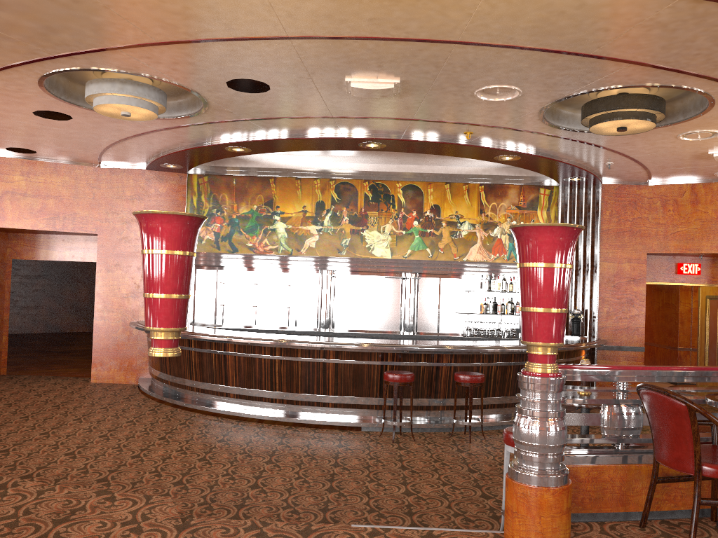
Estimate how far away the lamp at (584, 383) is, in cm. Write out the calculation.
Edge pixels: (588, 358), (581, 397)
Real span ≈ 29.4 cm
Span in the image = √((588 − 581)² + (397 − 358)²) = 40 px
Focal length ≈ 620 px
Depth = focal length × real span ÷ span in the image = 620 × 29.4 ÷ 40 = 455.7 cm
